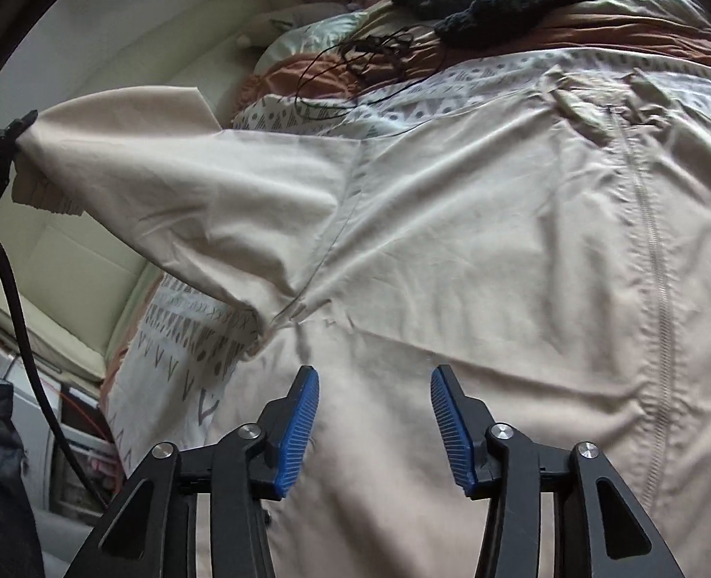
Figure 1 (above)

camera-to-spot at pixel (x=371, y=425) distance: 18.8 centimeters.
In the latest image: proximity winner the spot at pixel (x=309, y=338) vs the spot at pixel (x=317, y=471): The spot at pixel (x=317, y=471).
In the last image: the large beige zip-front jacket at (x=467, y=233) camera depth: 24.4 centimeters.
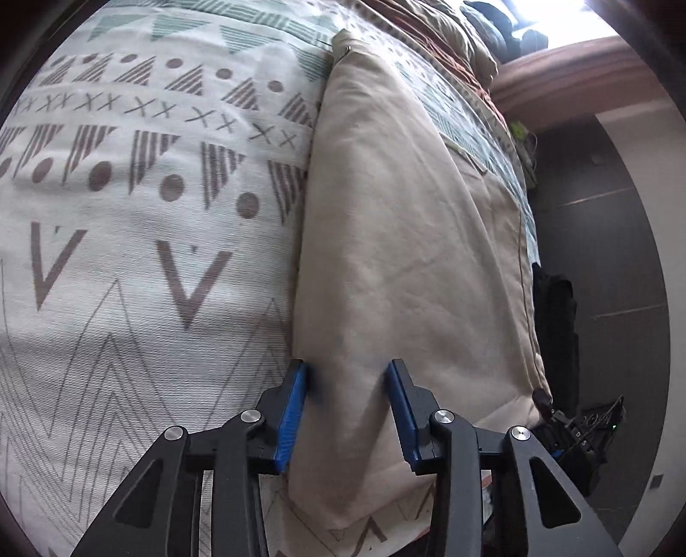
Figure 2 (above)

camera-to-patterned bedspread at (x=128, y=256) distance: 8.8 centimeters.
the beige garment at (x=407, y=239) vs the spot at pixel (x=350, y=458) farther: The beige garment at (x=407, y=239).
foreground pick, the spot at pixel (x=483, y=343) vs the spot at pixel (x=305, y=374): The spot at pixel (x=305, y=374).
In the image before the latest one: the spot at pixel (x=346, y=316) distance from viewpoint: 25.2 centimeters.
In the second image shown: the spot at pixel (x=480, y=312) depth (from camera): 19.3 centimeters.
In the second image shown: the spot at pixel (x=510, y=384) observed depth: 20.9 centimeters.
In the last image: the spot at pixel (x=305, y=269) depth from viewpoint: 13.9 centimeters.
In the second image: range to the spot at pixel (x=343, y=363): 11.9 centimeters.
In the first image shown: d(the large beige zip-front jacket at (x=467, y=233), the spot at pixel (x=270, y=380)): 21.8 centimeters.
